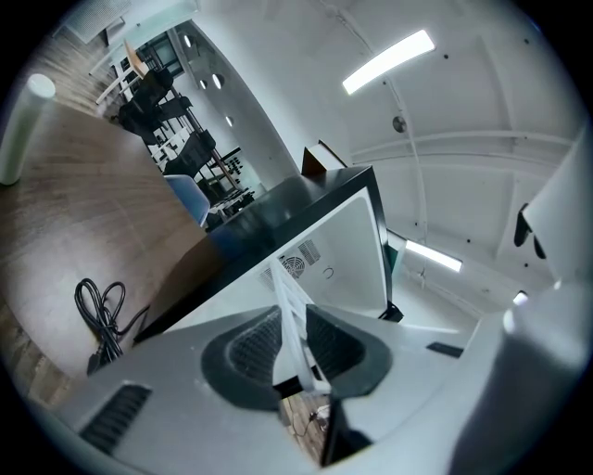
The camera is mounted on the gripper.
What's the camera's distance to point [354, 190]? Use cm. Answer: ~16.4 cm
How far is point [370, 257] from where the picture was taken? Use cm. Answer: ~25.7 cm
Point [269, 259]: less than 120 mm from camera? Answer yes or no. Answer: No
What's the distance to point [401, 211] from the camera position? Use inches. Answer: ~97.7 in
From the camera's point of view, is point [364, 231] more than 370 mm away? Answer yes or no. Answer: No
